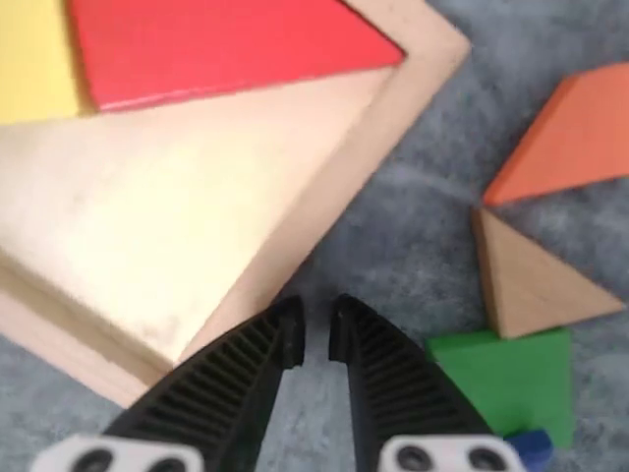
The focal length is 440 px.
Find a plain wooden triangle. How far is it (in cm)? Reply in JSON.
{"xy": [531, 281], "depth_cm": 11.7}
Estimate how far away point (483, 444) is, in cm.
7.4
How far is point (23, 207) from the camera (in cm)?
12.3
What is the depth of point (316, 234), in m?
0.120
